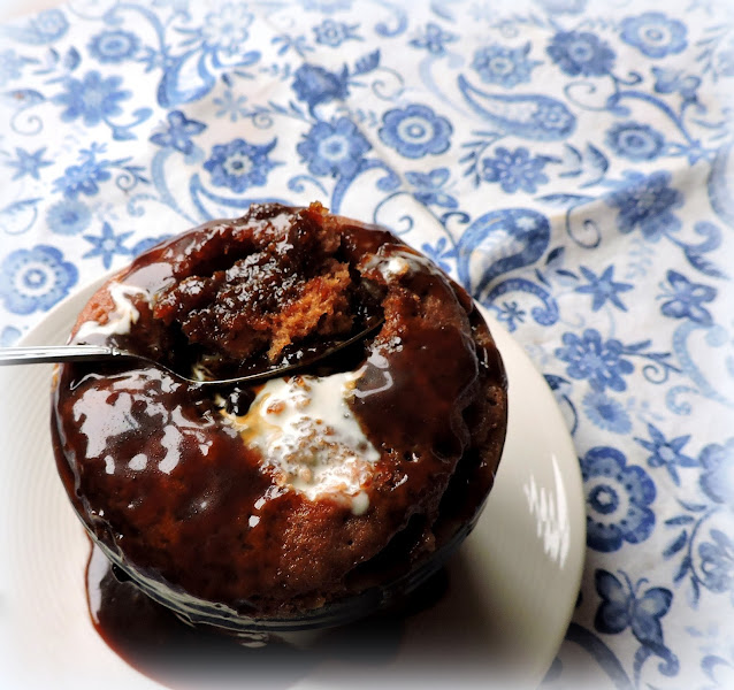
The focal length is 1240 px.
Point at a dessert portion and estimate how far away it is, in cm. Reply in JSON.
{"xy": [283, 438], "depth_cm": 25.0}
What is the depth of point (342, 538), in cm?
24.7
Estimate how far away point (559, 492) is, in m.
0.308
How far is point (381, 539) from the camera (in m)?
0.248
